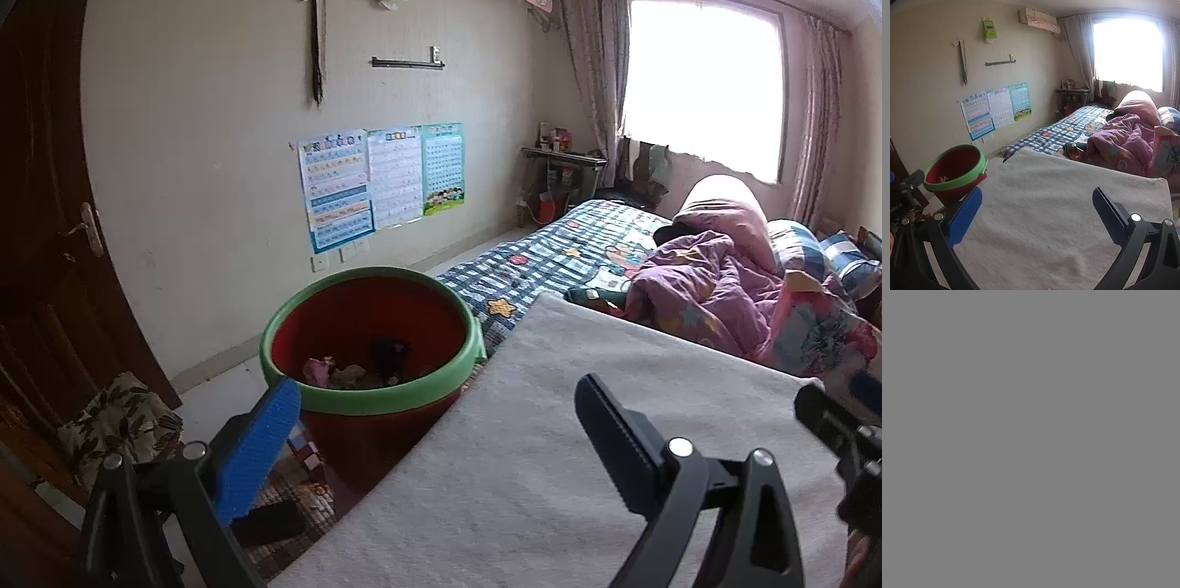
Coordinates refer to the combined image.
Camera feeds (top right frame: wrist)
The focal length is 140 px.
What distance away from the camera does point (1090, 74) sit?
231.2 cm

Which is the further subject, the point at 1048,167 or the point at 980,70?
the point at 980,70

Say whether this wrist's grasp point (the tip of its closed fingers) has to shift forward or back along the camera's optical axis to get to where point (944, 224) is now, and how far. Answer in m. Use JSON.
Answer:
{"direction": "back", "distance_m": 0.068}

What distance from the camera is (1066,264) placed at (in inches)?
6.45

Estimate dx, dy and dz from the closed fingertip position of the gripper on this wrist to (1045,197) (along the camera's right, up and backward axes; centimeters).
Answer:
(2.2, -8.4, -18.6)

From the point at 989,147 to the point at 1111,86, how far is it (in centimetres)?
247.4

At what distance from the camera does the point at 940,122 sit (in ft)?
4.296

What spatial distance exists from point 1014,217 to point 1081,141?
1061mm

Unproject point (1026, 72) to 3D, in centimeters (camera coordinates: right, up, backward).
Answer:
(-14.3, 121.2, -207.0)

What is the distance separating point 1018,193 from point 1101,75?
9.340ft

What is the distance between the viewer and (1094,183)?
12.89 inches

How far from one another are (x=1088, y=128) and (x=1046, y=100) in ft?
4.720

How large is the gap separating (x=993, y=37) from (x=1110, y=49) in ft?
6.942

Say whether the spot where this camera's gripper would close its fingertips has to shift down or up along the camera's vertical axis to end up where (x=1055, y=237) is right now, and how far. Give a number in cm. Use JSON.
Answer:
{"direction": "down", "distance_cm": 13.6}

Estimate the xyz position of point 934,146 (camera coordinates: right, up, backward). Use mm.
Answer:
(-1195, -7, -1310)

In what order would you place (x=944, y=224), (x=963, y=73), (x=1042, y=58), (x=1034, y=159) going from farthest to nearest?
(x=1042, y=58), (x=963, y=73), (x=1034, y=159), (x=944, y=224)

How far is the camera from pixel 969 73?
1.399m

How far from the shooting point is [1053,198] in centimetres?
30.8

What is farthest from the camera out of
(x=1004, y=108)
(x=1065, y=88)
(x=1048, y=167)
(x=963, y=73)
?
(x=1065, y=88)

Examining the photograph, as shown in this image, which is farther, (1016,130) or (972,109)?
(1016,130)

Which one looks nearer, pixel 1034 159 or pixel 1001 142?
pixel 1034 159

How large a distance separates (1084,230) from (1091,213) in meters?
0.045

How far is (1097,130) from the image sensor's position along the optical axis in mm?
1365

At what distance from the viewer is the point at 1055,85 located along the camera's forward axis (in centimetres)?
271.3

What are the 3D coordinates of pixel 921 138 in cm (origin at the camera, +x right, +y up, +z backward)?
(-129.1, 8.8, -116.6)

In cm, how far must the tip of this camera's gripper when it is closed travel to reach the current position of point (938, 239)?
9.9

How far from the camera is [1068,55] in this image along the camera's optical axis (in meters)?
2.503
